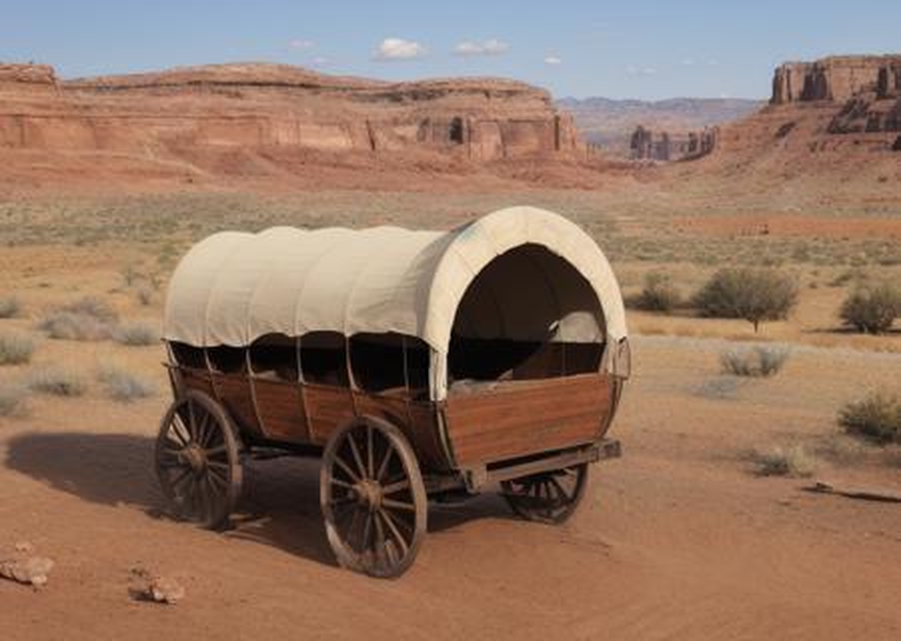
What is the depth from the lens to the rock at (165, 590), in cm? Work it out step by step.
Edges: (146, 587), (184, 594)
Actual span across the view ≈ 22.3 cm
Span in pixels = √((184 − 146)² + (594 − 587)²) = 39 px
Focal length ≈ 1190 px
Distance from the camera = focal length × actual span / span in pixels = 1190 × 22.3 / 39 = 680.4 cm
